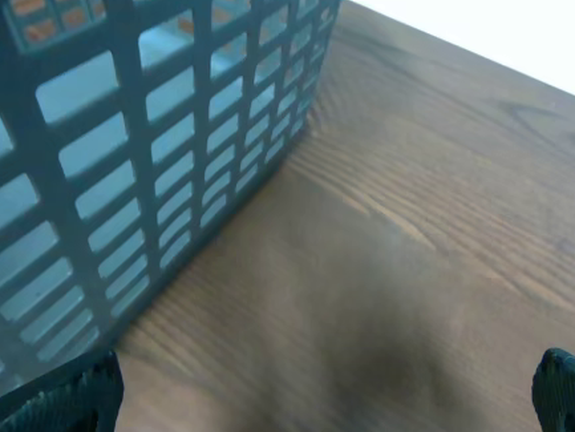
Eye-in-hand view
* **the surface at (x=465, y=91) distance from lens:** 49 cm.
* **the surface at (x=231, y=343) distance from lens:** 28 cm.
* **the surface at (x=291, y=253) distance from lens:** 32 cm.
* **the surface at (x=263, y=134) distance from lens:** 28 cm.
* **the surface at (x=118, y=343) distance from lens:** 27 cm.
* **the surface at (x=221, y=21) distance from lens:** 18 cm.
